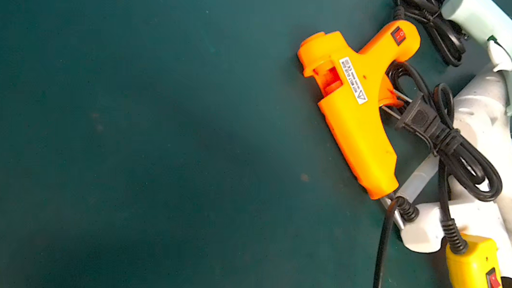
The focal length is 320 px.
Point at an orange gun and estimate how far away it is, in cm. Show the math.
Location: (349, 74)
Endpoints: (360, 52), (382, 196)
Apparent span = √((382 - 360)² + (196 - 52)²) = 146 px
Actual span ≈ 8.1 cm
Distance = focal length · actual span / apparent span = 320 · 8.1 / 146 = 17.8 cm
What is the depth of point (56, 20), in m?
0.13
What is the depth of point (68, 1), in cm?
13.6
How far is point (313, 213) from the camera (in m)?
0.18
